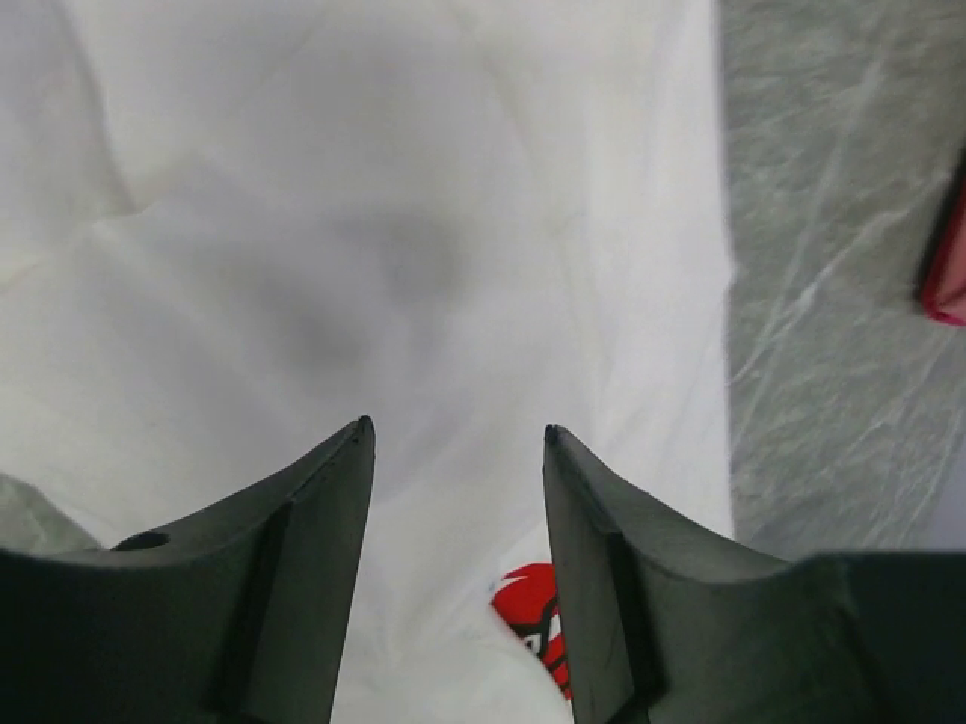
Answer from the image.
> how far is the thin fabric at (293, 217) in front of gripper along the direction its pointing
Close to 69 millimetres.
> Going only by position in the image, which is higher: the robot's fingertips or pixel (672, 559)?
The robot's fingertips are higher in the image.
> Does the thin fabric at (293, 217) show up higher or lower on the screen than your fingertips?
In the camera image, the thin fabric at (293, 217) appears higher than the fingertips.
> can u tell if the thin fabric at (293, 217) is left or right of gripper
Left, as far as I can tell.
